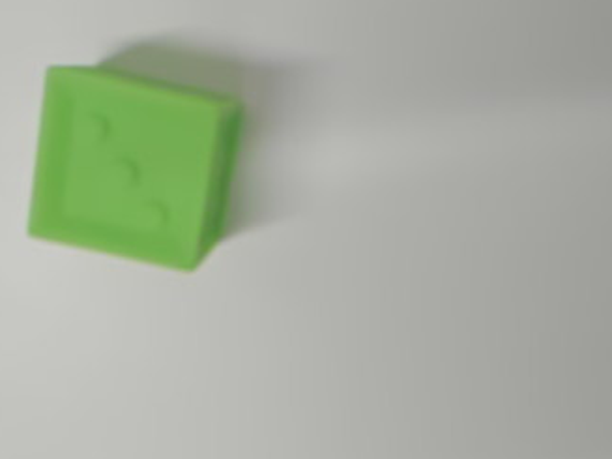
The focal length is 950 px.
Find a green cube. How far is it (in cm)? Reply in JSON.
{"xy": [135, 154], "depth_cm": 29.8}
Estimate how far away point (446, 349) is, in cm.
37.0
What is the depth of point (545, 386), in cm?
37.4
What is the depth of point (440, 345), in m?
0.370
